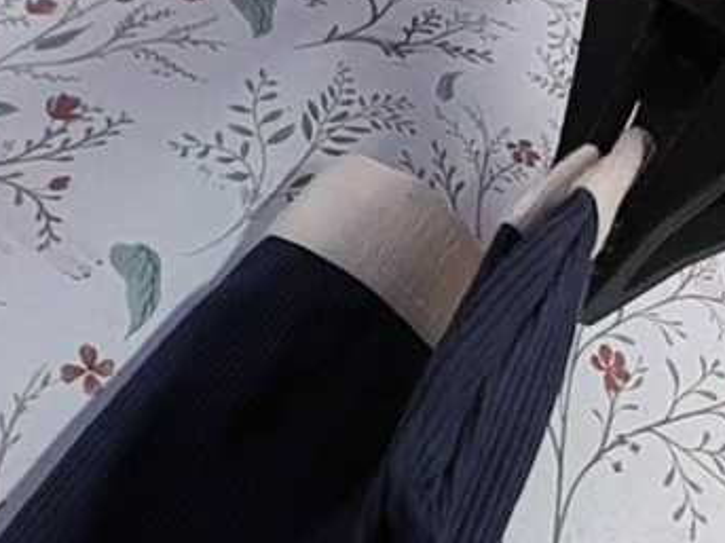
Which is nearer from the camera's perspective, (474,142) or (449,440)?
(449,440)

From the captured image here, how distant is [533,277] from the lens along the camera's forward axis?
0.126 meters

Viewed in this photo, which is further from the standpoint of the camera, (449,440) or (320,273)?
(320,273)

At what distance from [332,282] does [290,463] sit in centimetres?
4.9

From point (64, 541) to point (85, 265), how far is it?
7.4 centimetres

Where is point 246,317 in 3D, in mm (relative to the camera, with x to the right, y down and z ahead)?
(-28, 11, 170)

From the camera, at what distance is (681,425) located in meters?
0.213

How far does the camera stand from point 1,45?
8.23 inches

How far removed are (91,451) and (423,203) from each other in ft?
0.371

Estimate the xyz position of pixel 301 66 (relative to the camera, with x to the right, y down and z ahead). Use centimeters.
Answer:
(-2.1, -7.2, 24.6)

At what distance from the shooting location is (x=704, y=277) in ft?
0.852

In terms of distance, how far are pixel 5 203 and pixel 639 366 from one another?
0.647ft

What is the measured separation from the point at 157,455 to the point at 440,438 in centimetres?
7.1

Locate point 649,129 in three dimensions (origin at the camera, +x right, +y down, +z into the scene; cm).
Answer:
(6.9, -3.5, 16.4)

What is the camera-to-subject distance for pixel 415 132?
24.6 centimetres

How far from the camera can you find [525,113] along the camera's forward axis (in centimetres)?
27.6

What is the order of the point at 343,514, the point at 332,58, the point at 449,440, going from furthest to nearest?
the point at 332,58, the point at 343,514, the point at 449,440

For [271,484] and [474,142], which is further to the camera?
[474,142]

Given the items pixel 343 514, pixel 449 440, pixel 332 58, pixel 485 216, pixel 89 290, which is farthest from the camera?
pixel 332 58

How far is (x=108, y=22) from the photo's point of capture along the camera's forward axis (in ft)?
0.754

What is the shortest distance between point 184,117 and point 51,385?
96 mm

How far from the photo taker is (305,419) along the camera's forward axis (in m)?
0.162

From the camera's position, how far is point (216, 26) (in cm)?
24.5
